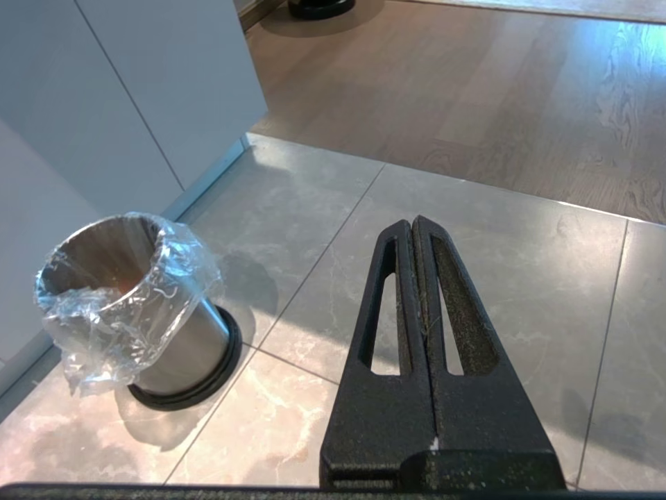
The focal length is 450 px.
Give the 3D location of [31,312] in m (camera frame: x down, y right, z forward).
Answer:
(0.108, -0.519, 0.820)

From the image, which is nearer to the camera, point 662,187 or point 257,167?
point 662,187

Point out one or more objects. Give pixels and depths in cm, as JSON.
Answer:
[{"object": "trash bin", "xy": [131, 312], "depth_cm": 61.3}]

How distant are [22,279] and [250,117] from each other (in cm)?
58.3

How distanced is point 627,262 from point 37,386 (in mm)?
1132

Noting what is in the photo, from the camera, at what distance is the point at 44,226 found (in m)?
0.799

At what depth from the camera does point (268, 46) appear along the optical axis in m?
1.606

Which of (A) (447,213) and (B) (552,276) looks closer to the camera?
(B) (552,276)

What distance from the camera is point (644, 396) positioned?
63.7 cm

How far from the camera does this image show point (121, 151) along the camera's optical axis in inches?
34.29

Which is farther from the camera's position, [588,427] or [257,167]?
[257,167]

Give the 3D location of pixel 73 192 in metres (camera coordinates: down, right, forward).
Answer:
(-0.099, -0.450, 0.821)

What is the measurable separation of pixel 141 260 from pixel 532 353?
2.155ft

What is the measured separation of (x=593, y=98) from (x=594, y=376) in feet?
2.661

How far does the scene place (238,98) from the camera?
1.064 metres

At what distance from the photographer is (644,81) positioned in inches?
44.81

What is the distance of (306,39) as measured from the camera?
1575 millimetres

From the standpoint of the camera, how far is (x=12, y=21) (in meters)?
0.683
